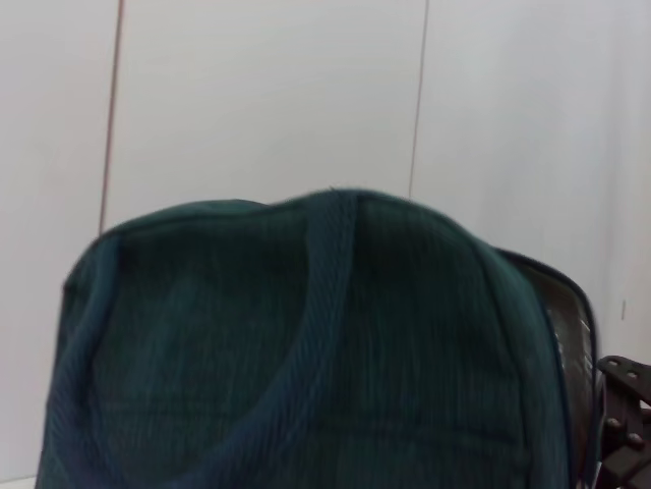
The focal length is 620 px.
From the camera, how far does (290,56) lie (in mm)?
582

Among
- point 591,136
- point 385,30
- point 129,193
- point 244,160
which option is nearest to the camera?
point 129,193

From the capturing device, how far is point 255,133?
1.839ft

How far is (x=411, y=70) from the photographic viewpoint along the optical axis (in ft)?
2.327

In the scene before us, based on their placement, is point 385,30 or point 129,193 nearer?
point 129,193

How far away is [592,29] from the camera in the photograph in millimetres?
1036

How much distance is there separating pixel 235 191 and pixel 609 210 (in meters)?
0.845

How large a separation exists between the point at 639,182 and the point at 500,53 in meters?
0.573

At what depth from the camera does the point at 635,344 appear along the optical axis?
4.231 feet

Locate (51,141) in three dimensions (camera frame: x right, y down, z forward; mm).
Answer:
(-185, -74, 433)

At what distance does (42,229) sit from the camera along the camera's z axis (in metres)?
0.432

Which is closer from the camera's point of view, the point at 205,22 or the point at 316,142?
the point at 205,22

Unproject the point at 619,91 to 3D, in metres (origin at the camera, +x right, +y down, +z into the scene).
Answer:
(0.546, -0.284, 1.136)

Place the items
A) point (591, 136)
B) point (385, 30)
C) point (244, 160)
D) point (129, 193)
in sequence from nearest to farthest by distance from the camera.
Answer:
point (129, 193)
point (244, 160)
point (385, 30)
point (591, 136)

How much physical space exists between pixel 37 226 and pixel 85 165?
56 millimetres

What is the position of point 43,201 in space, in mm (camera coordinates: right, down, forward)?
(-190, -32, 431)

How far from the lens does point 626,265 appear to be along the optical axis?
1.220 meters

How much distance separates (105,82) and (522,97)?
626 millimetres

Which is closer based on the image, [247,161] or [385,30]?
[247,161]

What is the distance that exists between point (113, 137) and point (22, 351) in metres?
0.166

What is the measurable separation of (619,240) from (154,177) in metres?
0.989

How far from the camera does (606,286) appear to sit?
1.159 m

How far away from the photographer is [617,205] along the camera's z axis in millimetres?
1167
